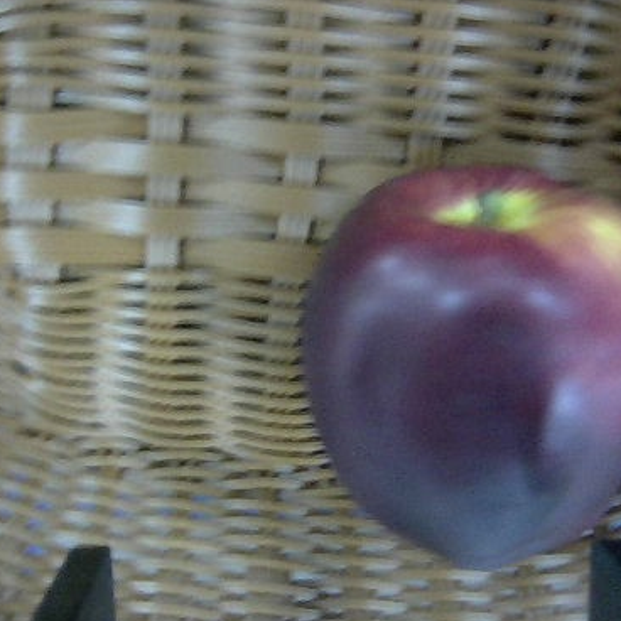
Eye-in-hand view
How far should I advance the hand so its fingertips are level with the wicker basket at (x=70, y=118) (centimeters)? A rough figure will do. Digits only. 4
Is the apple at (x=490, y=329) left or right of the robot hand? right
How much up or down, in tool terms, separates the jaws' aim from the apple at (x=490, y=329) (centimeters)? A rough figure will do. 5 up
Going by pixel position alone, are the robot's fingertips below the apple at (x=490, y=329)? yes
